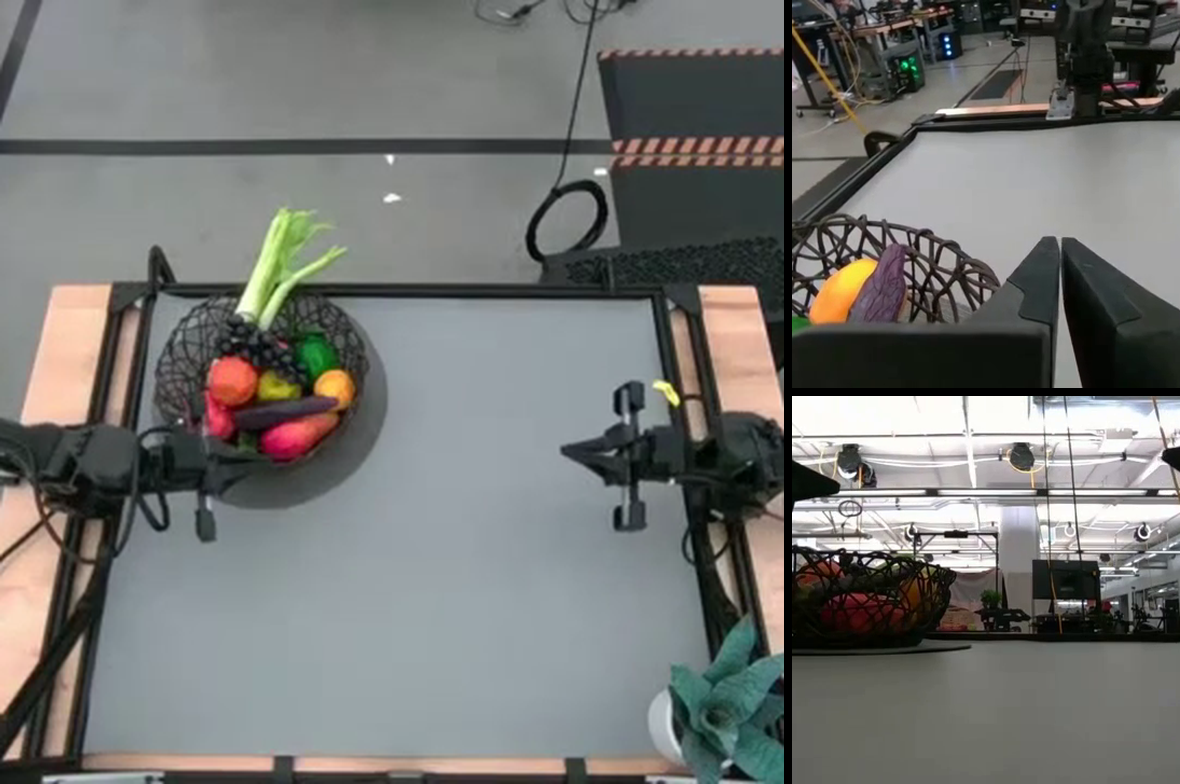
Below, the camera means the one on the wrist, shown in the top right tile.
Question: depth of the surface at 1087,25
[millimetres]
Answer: 418

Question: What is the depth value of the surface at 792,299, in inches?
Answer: 11.6

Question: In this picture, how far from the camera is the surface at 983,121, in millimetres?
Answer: 743

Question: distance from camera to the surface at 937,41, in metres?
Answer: 5.522

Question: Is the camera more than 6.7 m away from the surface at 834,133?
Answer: no

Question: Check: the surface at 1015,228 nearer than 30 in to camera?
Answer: yes

